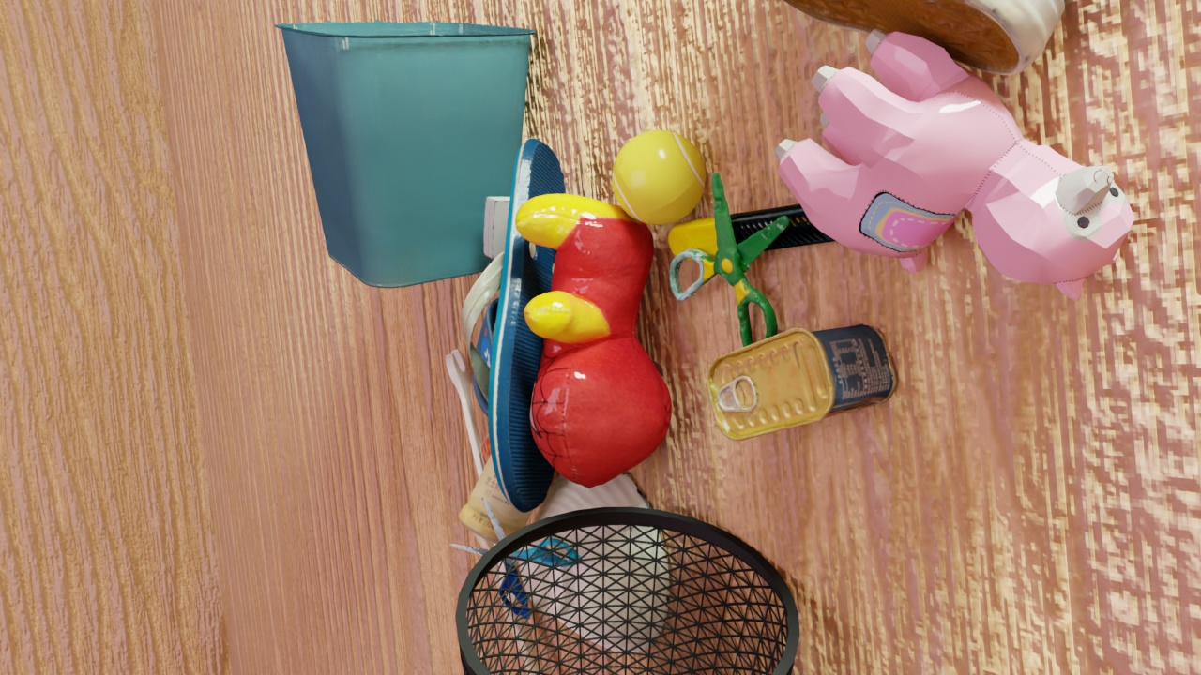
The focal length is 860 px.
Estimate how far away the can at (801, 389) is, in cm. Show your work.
Edges: (711, 402), (887, 351)
Actual span across the line of sight ≈ 11.1 cm
Span in the image = √((887 − 711)² + (402 − 351)²) = 183 px
Distance from the camera = focal length × actual span / span in the image = 860 × 11.1 / 183 = 52.2 cm
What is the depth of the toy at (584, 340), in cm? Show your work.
Edges: (582, 196), (605, 483)
Actual span across the line of sight ≈ 21.4 cm
Span in the image = √((605 − 582)² + (483 − 196)²) = 288 px
Distance from the camera = focal length × actual span / span in the image = 860 × 21.4 / 288 = 63.9 cm
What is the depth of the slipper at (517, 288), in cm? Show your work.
Edges: (529, 139), (512, 506)
Actual span across the line of sight ≈ 28.8 cm
Span in the image = √((529 − 512)² + (506 − 139)²) = 367 px
Distance from the camera = focal length × actual span / span in the image = 860 × 28.8 / 367 = 67.5 cm
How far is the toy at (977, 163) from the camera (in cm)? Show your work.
Edges: (818, 67), (1099, 269)
Actual span across the line of sight ≈ 16.8 cm
Span in the image = √((1099 − 818)² + (269 − 67)²) = 346 px
Distance from the camera = focal length × actual span / span in the image = 860 × 16.8 / 346 = 41.8 cm
